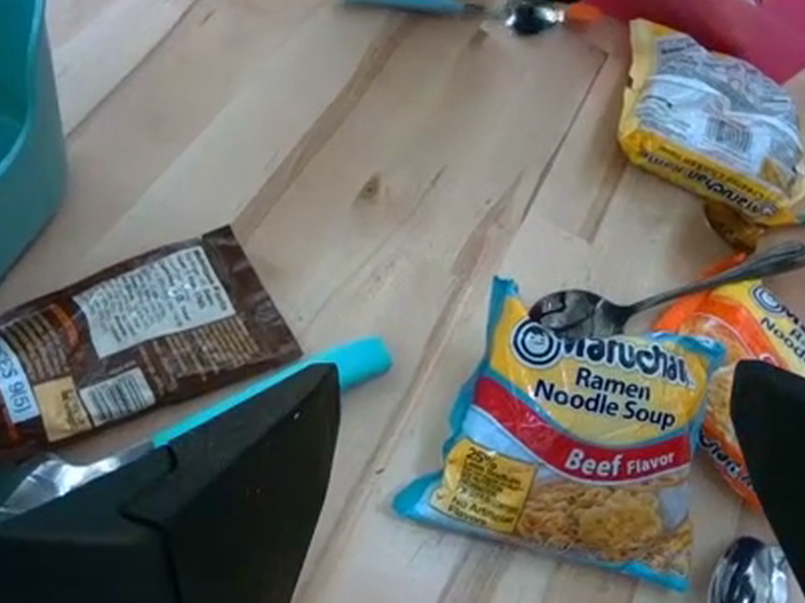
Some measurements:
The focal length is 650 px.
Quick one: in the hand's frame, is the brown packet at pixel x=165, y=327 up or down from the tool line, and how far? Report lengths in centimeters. 6.5 down
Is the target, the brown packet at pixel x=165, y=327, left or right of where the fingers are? left
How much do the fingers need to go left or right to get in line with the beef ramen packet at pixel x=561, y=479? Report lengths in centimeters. 2.4 to the right
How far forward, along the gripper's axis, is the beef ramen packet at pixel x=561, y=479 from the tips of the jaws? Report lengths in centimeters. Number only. 13.6
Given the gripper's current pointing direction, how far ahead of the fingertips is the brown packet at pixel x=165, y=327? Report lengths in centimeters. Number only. 16.6
